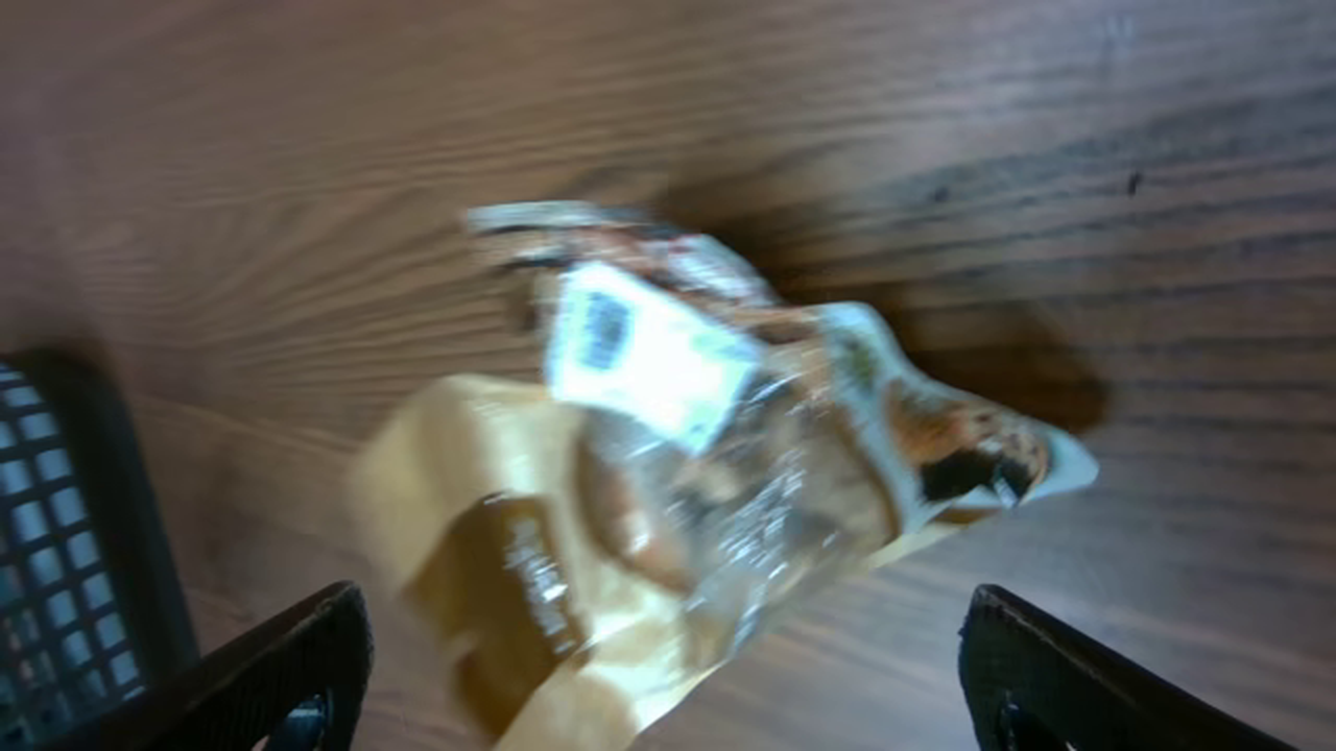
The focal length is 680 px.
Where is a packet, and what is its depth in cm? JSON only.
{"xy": [664, 489], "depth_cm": 18.6}
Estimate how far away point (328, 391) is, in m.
0.346
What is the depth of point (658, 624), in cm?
20.4
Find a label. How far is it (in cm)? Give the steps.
Pixel: (648, 361)
Opposite edges: (557, 320), (737, 398)
Apparent size = sqrt((737 - 557)^2 + (398 - 320)^2) = 196 px
Physical size: about 5.0 cm
Distance = focal length * physical size / apparent size = 680 * 5.0 / 196 = 17.3 cm
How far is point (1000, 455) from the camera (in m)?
0.164
